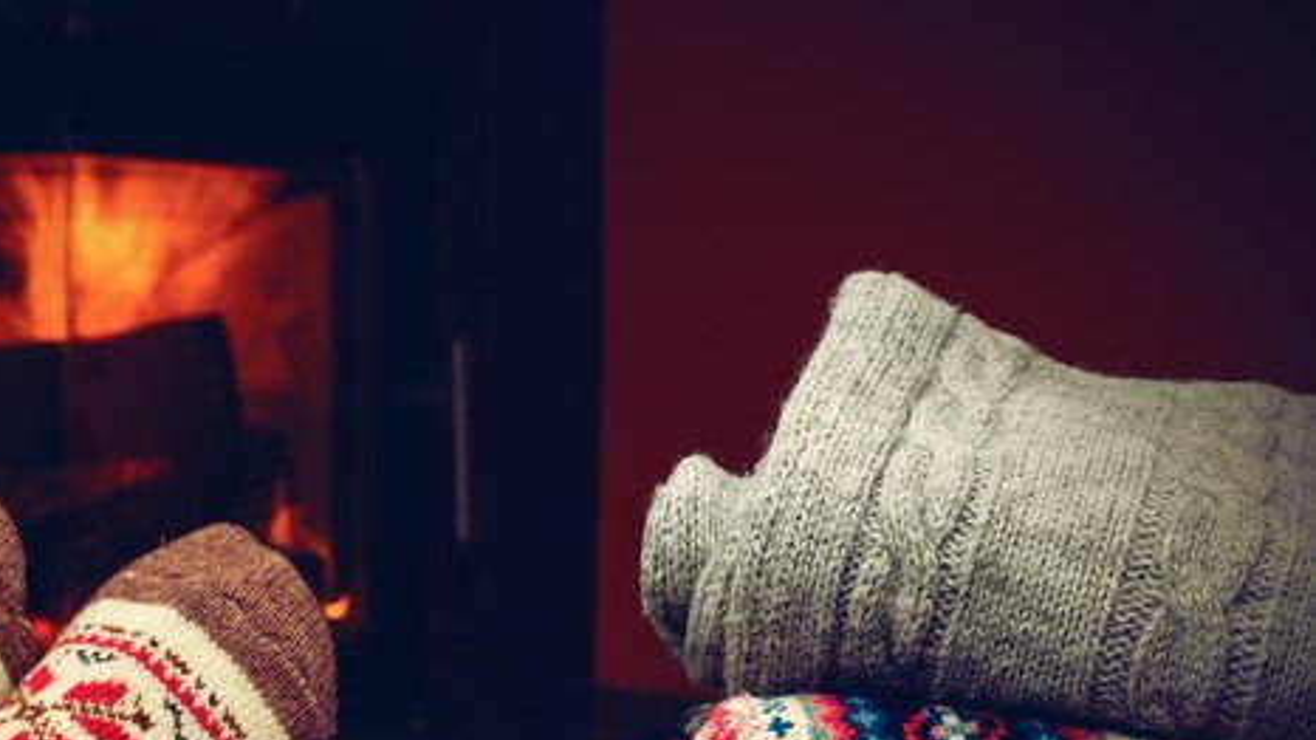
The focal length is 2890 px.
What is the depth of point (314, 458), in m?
2.01
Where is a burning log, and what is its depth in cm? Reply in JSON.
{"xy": [66, 439], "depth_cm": 200.8}
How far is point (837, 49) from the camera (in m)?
2.03
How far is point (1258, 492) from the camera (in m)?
1.12
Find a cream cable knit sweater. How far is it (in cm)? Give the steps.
Location: (1003, 535)
Edges: (653, 501), (1314, 569)
Size in pixels = sqrt((1314 - 653)^2 + (569 - 501)^2) = 664 px
Real size: about 25.6 cm
Distance from the camera = focal length * real size / size in pixels = 2890 * 25.6 / 664 = 111.4 cm
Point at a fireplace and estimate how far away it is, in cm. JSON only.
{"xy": [43, 362], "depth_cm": 201.0}
